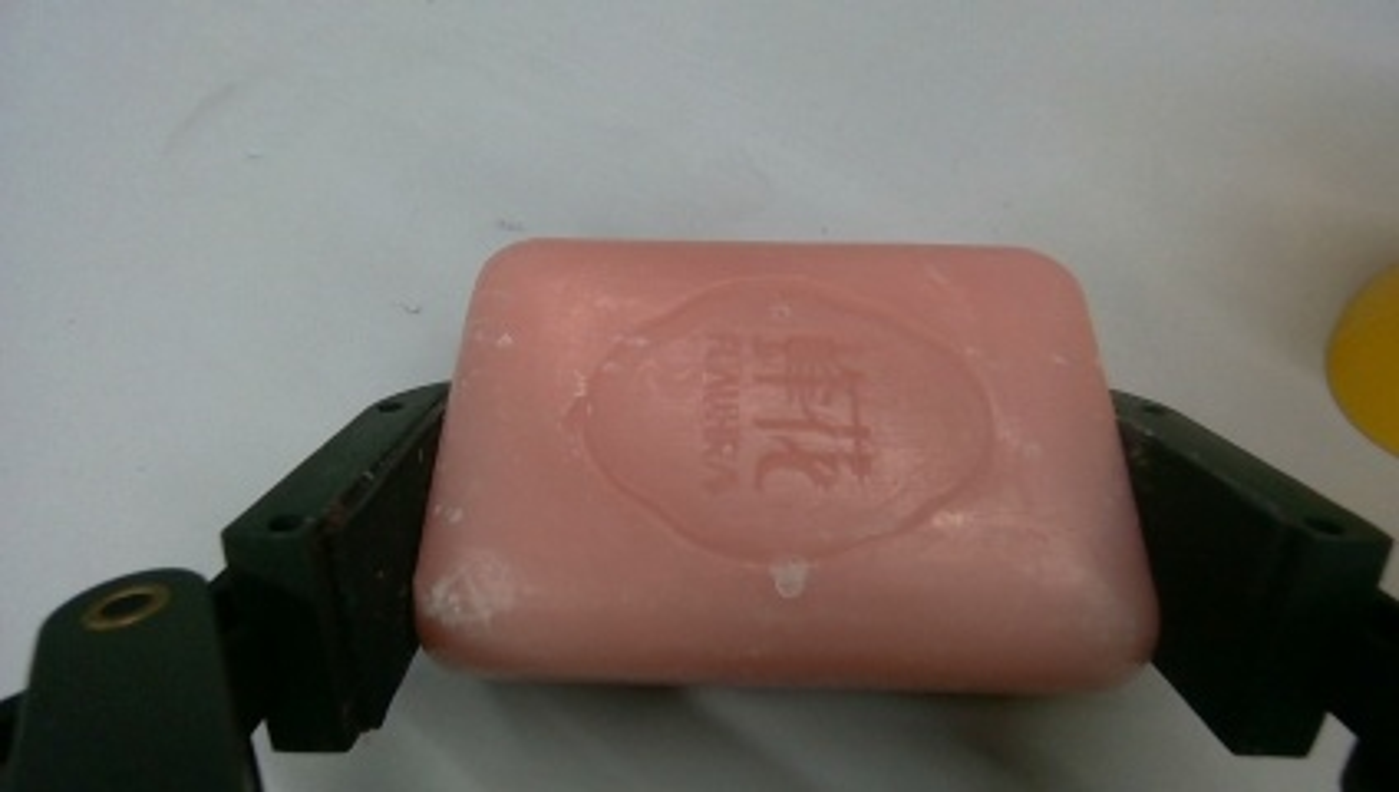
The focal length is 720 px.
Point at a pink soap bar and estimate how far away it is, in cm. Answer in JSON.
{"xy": [780, 486], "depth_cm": 7.0}
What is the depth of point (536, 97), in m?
0.142
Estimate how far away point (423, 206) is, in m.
0.130
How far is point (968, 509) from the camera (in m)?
0.069
